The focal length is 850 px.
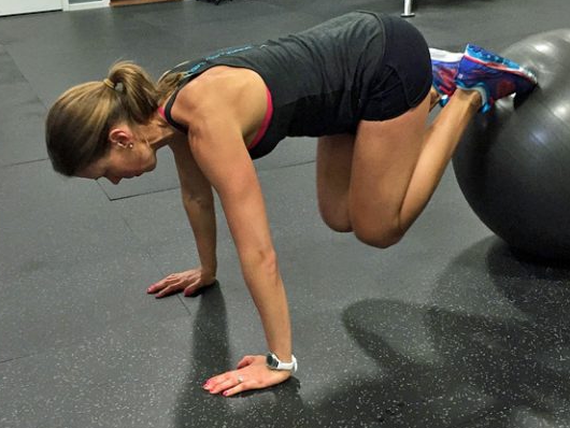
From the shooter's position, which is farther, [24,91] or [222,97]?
[24,91]

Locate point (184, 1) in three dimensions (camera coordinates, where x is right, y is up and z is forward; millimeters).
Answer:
(-1025, 2165, 8628)

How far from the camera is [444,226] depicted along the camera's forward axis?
256 cm

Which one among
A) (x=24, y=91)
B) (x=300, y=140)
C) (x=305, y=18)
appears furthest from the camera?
(x=305, y=18)

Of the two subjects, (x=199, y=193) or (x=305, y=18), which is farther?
(x=305, y=18)

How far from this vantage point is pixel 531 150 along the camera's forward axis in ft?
6.50

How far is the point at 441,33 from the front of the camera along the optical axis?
549 centimetres

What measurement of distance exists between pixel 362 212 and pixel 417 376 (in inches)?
17.2

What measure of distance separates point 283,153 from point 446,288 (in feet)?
4.87

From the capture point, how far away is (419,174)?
202 cm

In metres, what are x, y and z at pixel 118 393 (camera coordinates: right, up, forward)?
(-0.35, -0.38, 1.86)

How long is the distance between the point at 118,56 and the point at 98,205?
2911 millimetres

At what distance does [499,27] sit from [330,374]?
4.25 m

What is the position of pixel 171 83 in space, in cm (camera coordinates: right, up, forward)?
(-23, 27, 174)

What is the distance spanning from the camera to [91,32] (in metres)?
6.91

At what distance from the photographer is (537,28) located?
17.7 feet

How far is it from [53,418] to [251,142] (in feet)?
2.28

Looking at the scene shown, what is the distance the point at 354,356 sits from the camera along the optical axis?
1.89 metres

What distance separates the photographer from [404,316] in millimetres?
2038

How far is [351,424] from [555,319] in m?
0.60

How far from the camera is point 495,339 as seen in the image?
1892mm

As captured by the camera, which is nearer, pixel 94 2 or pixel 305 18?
pixel 305 18

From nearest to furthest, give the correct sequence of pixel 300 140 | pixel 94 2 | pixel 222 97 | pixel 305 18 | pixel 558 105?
pixel 222 97 < pixel 558 105 < pixel 300 140 < pixel 305 18 < pixel 94 2
